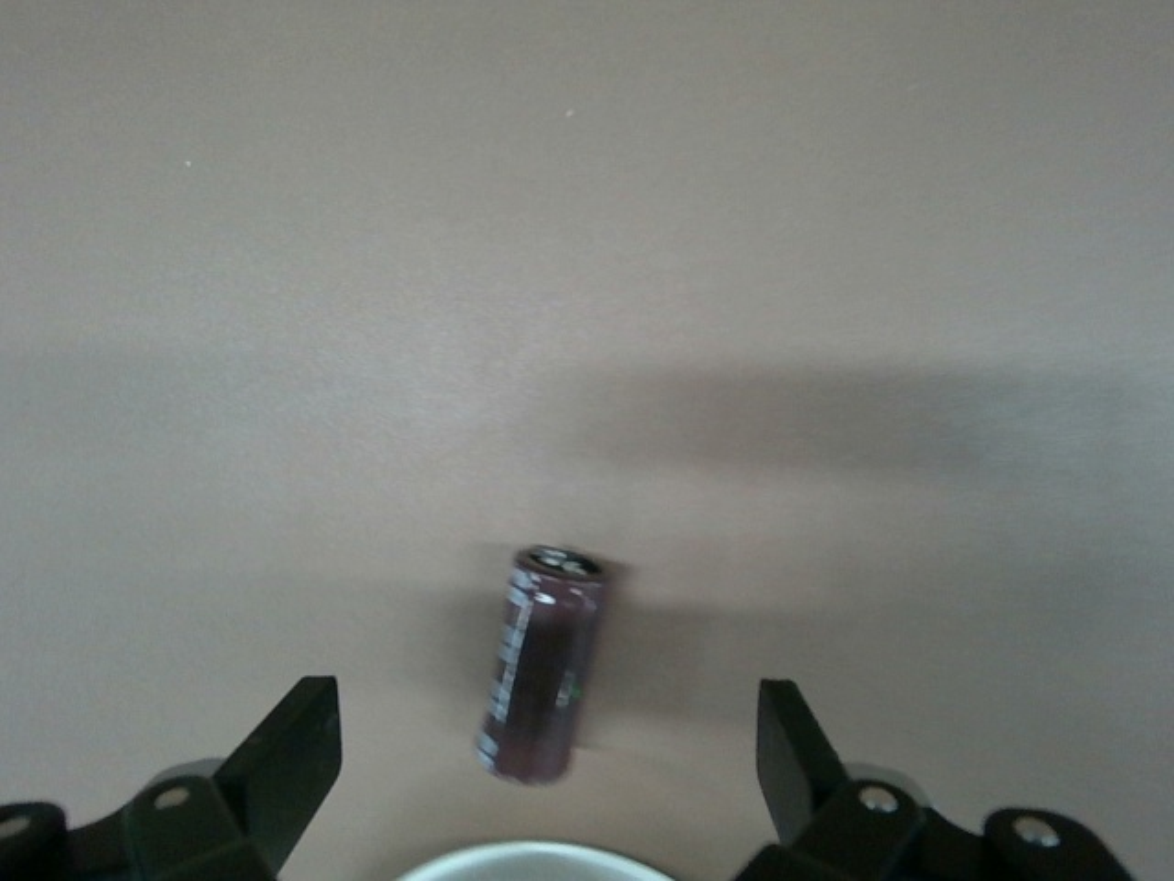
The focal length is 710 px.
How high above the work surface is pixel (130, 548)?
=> 0.0 centimetres
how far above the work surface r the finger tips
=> 6.0 centimetres
